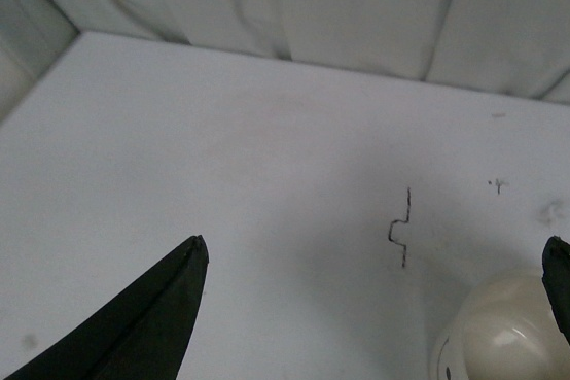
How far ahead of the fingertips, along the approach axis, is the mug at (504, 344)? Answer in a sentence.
Ignoring sideways offset, the mug at (504, 344) is ahead of the fingertips along the gripper's pointing direction by 10.1 centimeters.
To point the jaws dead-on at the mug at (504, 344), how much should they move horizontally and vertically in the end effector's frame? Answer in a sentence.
To line the gripper up with the mug at (504, 344), it should move 11.3 centimeters to the right and 18.7 centimeters down.
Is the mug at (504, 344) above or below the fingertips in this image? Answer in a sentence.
The mug at (504, 344) appears below the fingertips in the image.
